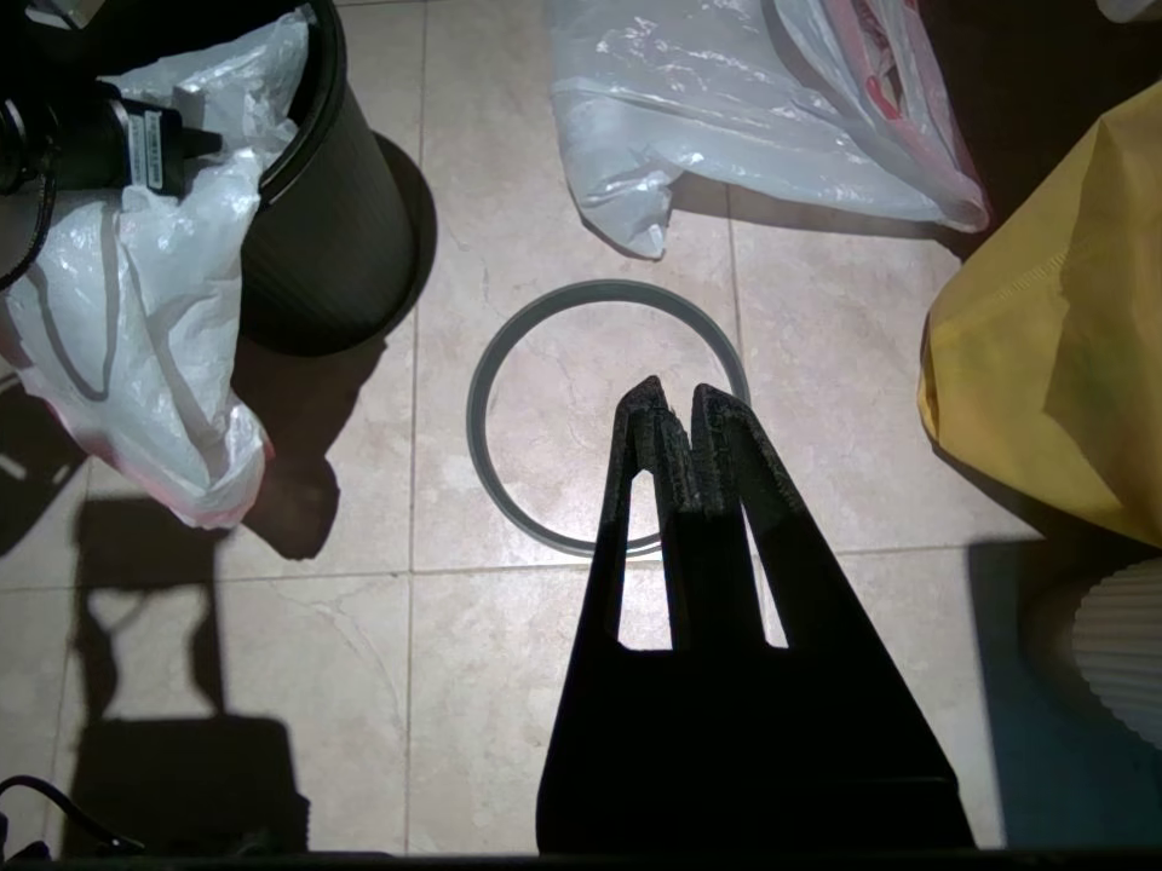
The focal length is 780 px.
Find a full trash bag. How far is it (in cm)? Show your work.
Pixel: (699, 122)
Edges: (557, 132), (952, 108)
Size in the image = √((952 − 557)² + (132 − 108)²) = 396 px
Physical size ≈ 35.2 cm
Distance from the camera = focal length × physical size ÷ size in the image = 780 × 35.2 ÷ 396 = 69.3 cm
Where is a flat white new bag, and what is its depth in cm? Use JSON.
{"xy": [165, 315], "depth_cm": 44.6}
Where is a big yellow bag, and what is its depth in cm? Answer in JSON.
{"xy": [1083, 327], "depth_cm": 51.1}
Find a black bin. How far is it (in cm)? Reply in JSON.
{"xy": [334, 229], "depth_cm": 56.0}
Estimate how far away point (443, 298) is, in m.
0.72
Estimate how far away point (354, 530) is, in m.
0.68
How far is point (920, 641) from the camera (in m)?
0.64
